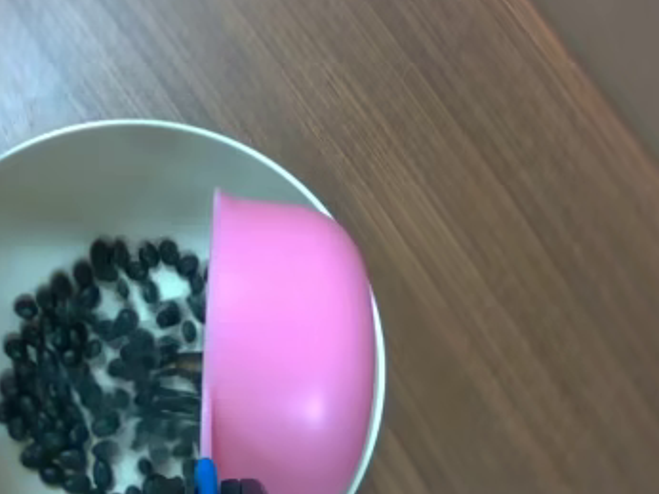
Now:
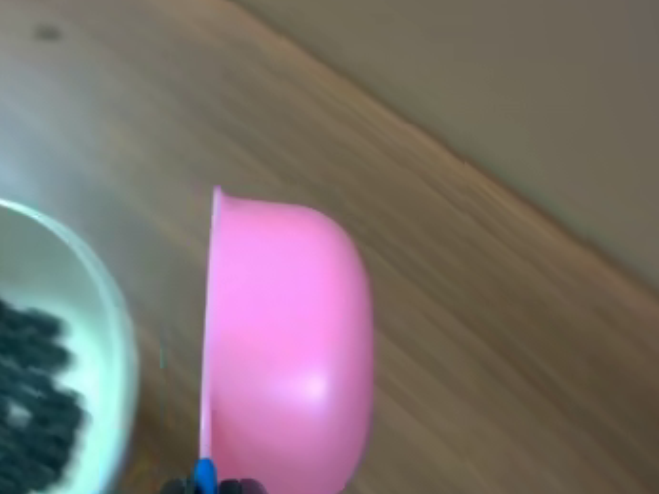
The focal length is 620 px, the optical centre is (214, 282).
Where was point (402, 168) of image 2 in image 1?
[630, 215]
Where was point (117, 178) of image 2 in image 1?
[319, 132]
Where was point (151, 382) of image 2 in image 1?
hidden
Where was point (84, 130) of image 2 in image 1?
[294, 64]
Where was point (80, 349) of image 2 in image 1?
hidden
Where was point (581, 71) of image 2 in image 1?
out of view
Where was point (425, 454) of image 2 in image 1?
out of view
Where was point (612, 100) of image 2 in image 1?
out of view
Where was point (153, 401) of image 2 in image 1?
hidden
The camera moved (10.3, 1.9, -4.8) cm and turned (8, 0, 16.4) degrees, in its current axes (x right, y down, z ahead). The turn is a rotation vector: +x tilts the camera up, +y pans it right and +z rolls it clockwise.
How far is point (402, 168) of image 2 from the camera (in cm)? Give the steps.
Match in image 1: (630, 215)
Lens distortion: small
Without the rotation = (630, 215) rotated by (-8, 0, -16.4) degrees = (599, 188)
Shift in x = 599 - 402 = 197 px
Pixels from centre = 599 - 214 = 385 px
Depth = (focal length * move right - pixels from centre * move ahead) / shift = (620 * 10.3 - 385 * (-4.8)) / 197 = (6386 - (-1848)) / 197 = 8234 / 197 = 41.8 cm
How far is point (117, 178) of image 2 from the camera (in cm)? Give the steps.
Match in image 1: (319, 132)
Lens distortion: small
Without the rotation = (319, 132) rotated by (-8, 0, -16.4) degrees = (283, 197)
Shift in x = 283 - 117 = 166 px
Pixels from centre = 283 - 214 = 69 px
Depth = (focal length * move right - pixels from centre * move ahead) / shift = (620 * 10.3 - 69 * (-4.8)) / 166 = (6386 - (-331.2)) / 166 = 6717.2 / 166 = 40.5 cm
